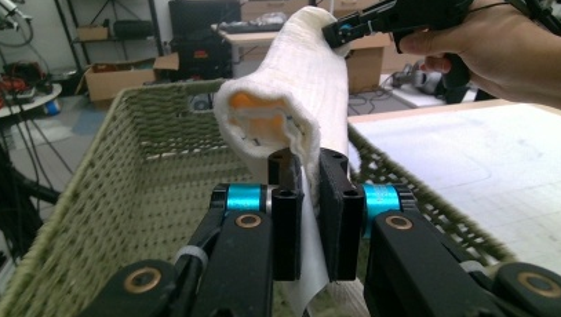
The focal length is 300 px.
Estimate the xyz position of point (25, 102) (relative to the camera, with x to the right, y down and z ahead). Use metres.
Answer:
(-1.891, -0.414, 2.173)

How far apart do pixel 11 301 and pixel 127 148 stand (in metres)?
0.249

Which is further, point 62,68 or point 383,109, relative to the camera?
point 62,68

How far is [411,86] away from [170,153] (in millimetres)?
2734

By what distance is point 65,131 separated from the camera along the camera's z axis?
2.101 m

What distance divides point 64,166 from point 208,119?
172.5cm

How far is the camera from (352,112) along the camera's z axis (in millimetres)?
2405

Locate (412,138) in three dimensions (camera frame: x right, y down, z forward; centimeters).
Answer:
(24.2, -3.6, 54.9)

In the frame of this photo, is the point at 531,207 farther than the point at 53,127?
No

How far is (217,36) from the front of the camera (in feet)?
8.790

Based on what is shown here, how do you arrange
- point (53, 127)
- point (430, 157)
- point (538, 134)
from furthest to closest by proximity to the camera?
point (53, 127) > point (538, 134) > point (430, 157)

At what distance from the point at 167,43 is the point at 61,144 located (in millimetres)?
1421

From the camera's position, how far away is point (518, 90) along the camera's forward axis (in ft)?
0.848

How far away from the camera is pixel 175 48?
2670 mm

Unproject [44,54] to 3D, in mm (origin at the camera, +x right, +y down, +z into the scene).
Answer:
(-2159, -953, 2689)

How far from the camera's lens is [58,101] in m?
2.607

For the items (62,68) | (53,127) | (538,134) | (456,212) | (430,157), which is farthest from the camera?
(62,68)

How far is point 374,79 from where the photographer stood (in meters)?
2.728

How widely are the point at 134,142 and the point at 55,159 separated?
181.1 centimetres

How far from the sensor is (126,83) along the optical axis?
7.790 ft

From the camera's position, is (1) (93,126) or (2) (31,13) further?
(2) (31,13)

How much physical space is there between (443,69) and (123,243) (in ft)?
1.234

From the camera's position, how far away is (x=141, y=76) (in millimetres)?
2379
